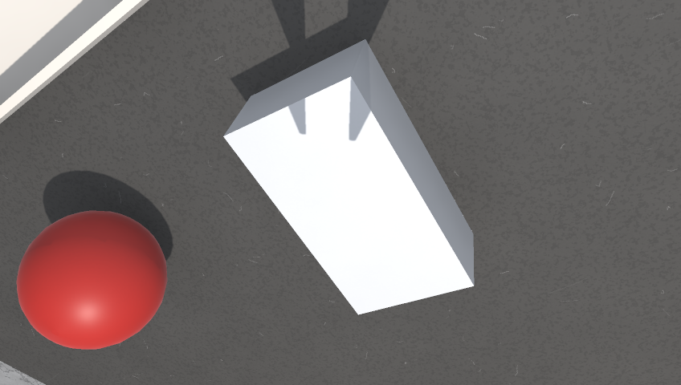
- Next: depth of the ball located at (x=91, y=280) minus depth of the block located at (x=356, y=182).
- 1.3 inches
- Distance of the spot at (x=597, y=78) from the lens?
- 7.8 inches
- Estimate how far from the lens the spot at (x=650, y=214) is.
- 9.0 inches
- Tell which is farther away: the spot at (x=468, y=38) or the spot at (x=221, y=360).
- the spot at (x=221, y=360)
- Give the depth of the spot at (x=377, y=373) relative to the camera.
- 12.9 inches
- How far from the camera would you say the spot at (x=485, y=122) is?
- 8.5 inches
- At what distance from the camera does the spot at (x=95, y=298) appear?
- 9.3 inches
